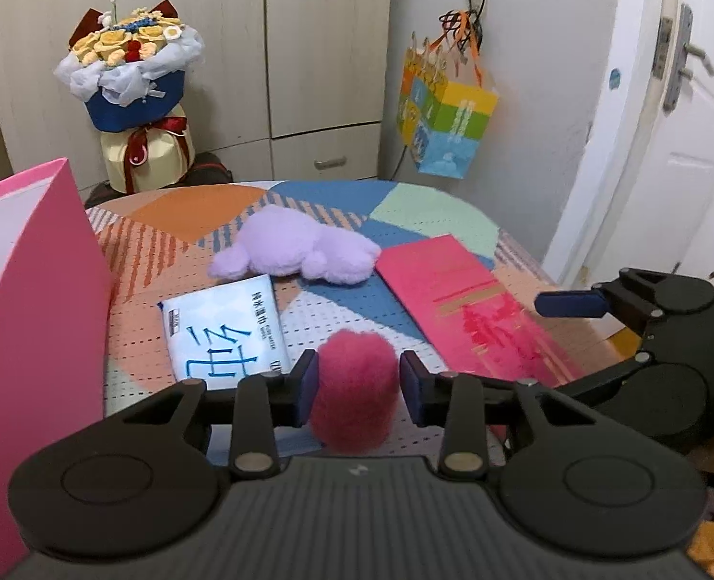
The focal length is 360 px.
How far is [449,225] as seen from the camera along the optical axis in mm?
338

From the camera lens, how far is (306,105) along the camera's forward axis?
853 mm

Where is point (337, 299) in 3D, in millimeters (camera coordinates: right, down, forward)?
(-14, 7, 245)

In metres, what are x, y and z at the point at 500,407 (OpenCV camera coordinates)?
(0.039, 0.033, 0.090)

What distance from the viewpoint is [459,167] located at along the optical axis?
657mm

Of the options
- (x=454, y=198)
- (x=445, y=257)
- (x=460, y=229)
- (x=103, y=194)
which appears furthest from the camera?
(x=103, y=194)

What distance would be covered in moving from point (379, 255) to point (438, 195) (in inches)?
6.46

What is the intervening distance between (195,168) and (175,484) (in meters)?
0.759

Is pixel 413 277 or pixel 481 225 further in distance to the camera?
pixel 481 225

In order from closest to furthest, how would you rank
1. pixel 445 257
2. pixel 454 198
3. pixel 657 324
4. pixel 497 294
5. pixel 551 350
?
pixel 657 324, pixel 551 350, pixel 497 294, pixel 445 257, pixel 454 198

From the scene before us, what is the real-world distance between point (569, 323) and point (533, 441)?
0.226m

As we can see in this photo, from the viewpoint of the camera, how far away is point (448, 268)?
0.907ft

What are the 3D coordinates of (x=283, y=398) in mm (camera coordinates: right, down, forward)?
(-21, 32, 100)

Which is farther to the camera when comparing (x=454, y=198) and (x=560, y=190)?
(x=560, y=190)

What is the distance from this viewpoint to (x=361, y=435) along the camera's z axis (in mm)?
150

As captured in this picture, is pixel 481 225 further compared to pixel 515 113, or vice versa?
pixel 515 113

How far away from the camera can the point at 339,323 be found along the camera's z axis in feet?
0.754

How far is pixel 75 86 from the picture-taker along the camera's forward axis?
358 mm

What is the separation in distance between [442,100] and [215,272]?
1.688 ft

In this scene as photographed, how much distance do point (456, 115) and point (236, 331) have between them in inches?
21.93

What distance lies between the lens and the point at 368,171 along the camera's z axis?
3.608 ft

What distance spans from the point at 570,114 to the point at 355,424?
0.565 m

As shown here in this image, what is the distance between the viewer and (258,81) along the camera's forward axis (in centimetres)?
74.6
